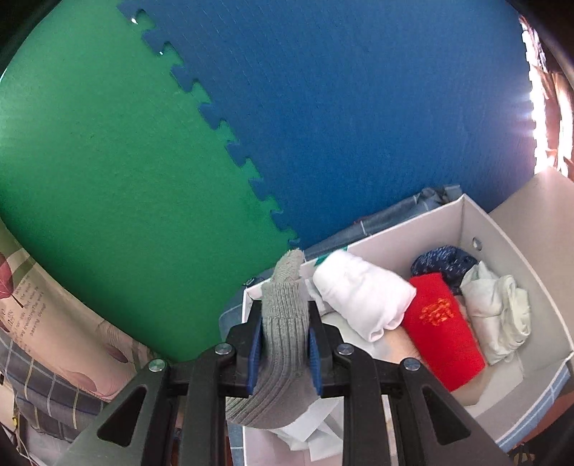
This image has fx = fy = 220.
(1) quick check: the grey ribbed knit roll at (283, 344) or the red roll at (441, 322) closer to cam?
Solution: The grey ribbed knit roll
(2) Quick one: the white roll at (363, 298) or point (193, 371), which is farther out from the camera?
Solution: The white roll at (363, 298)
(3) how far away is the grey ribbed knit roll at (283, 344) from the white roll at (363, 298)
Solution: Approx. 4.4 inches
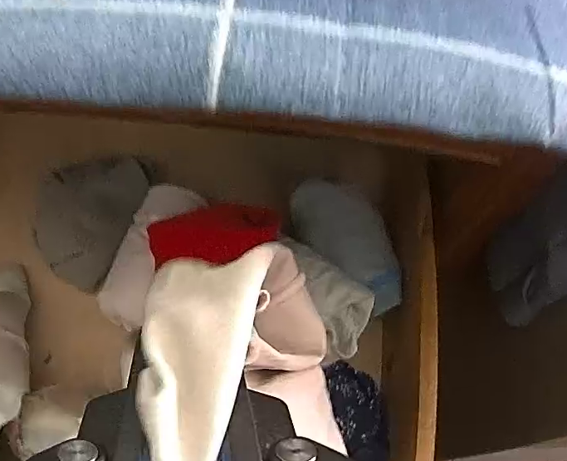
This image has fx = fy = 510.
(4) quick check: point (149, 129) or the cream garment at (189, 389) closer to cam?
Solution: The cream garment at (189, 389)
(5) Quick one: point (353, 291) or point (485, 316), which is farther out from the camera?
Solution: Point (485, 316)
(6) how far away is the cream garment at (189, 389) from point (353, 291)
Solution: Approx. 7.4 inches
